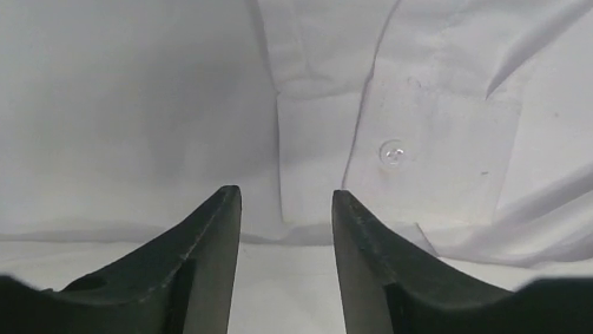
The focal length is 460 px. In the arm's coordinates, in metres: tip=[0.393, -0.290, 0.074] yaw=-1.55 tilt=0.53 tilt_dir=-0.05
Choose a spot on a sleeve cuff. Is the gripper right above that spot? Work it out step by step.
Sleeve cuff: pixel (452, 152)
Where the gripper would land: (281, 143)
Gap right in the image ≈ 0.075 m
Gap up in the image ≈ -0.004 m
Image right, in the arm's axes = (cos(yaw), sin(yaw)) = (cos(-1.55), sin(-1.55)) = (0.021, -1.000)
Image up, in the arm's axes = (-sin(yaw), cos(yaw)) = (1.000, 0.021)
Move = gap right · image right + gap up · image up = 0.075 · (0.021, -1.000) + (-0.004) · (1.000, 0.021) = (-0.002, -0.075) m
Target = tip + move = (0.393, -0.290) + (-0.002, -0.075) = (0.391, -0.365) m
Length of the move = √((-0.002)² + (-0.075)²) = 0.075 m
Lined up (within 0.02 m)? 0.075 ≥ 0.02, so no
